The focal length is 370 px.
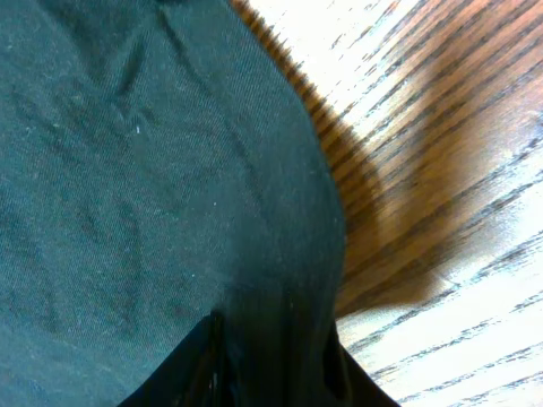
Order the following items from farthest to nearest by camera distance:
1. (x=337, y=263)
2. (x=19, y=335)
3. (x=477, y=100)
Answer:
1. (x=19, y=335)
2. (x=337, y=263)
3. (x=477, y=100)

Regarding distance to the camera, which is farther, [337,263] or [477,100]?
[337,263]

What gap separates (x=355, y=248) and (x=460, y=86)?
4.1 centimetres

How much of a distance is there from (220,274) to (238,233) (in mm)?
14

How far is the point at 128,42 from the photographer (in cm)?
8.0

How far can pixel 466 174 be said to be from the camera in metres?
0.075

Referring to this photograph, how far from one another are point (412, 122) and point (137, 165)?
0.066 m

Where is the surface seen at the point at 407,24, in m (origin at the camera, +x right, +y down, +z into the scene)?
(0.025, -0.033, 0.067)

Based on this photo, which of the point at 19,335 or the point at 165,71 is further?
the point at 19,335

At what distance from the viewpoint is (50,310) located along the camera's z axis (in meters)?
0.127

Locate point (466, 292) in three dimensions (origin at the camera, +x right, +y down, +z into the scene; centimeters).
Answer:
(4.5, 2.0, 8.5)

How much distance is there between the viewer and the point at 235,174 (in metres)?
0.087

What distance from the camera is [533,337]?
85 mm

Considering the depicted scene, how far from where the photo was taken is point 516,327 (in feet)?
0.279

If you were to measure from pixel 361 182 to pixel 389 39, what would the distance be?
0.029 meters

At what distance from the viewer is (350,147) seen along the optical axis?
0.261 feet

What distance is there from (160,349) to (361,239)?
0.074m

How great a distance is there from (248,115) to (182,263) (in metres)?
0.046

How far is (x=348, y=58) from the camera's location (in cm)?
7.2

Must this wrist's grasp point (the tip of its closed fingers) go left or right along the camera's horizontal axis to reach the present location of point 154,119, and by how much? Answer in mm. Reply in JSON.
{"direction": "left", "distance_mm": 25}

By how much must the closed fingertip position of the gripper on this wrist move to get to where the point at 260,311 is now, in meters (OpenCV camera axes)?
(0.001, -0.006, 0.001)

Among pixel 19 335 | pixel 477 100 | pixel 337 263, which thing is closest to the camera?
pixel 477 100

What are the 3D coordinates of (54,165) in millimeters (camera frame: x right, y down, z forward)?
(-61, -11, 101)

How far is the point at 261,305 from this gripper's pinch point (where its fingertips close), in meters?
0.008

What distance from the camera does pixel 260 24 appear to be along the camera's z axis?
0.244 ft

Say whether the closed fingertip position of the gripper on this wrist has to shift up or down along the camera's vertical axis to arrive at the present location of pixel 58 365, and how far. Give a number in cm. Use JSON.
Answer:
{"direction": "down", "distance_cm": 2.9}

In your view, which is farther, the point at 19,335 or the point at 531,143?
the point at 19,335
